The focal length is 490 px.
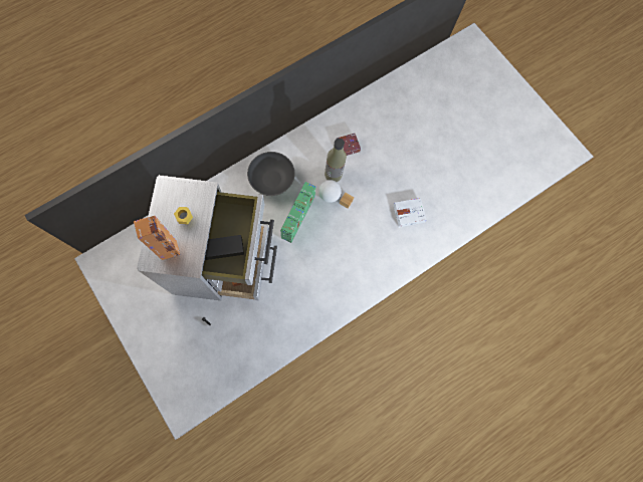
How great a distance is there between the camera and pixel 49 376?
2.139 metres

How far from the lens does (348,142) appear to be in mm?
1673

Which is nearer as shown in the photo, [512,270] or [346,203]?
[346,203]

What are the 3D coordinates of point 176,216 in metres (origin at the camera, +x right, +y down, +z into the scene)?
(-0.359, -0.061, 1.210)

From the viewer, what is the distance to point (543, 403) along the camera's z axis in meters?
2.221

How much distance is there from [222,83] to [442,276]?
1.490 meters

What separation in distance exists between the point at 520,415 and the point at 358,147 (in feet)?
4.648

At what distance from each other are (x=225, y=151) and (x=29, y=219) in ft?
2.147

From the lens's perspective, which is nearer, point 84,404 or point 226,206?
point 226,206

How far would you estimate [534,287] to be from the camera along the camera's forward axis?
236.2 cm

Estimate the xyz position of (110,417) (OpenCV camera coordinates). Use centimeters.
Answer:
(-91.7, 76.5, 210.7)

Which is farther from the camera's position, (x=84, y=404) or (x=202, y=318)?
(x=84, y=404)

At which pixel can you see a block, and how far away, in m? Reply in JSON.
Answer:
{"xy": [224, 247], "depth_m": 1.271}

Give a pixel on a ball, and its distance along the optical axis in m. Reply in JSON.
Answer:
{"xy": [330, 191], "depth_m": 1.576}

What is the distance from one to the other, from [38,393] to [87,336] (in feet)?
1.006

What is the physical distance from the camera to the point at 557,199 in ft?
8.168

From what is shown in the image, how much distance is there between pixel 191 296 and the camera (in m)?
1.523

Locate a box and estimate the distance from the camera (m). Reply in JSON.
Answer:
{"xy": [157, 237], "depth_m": 1.043}

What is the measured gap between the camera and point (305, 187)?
1550 millimetres

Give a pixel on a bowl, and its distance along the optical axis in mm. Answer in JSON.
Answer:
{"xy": [270, 173], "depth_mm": 1654}

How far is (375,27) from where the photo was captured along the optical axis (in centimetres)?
161.7
